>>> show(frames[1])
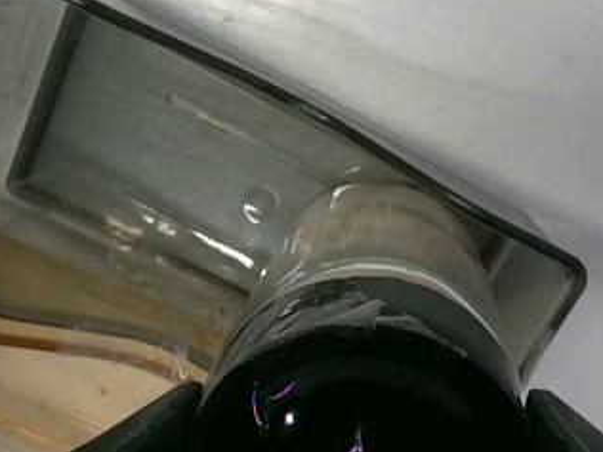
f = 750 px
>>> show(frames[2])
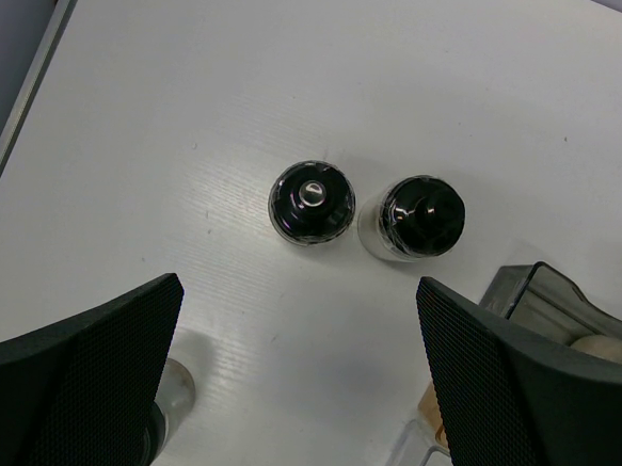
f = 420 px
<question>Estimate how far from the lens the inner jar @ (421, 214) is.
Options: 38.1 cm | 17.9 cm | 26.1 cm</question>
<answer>26.1 cm</answer>
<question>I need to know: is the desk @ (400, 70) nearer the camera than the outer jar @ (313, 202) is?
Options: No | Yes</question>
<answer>No</answer>
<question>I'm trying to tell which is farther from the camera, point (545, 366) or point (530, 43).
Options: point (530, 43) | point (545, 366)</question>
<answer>point (530, 43)</answer>
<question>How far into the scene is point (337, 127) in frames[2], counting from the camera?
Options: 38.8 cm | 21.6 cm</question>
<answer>38.8 cm</answer>
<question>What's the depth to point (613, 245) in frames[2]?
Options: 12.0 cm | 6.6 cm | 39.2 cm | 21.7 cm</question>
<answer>39.2 cm</answer>
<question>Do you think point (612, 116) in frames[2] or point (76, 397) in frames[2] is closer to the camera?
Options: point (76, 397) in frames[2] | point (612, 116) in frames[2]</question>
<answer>point (76, 397) in frames[2]</answer>
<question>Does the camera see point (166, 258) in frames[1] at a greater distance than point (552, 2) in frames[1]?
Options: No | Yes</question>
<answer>Yes</answer>
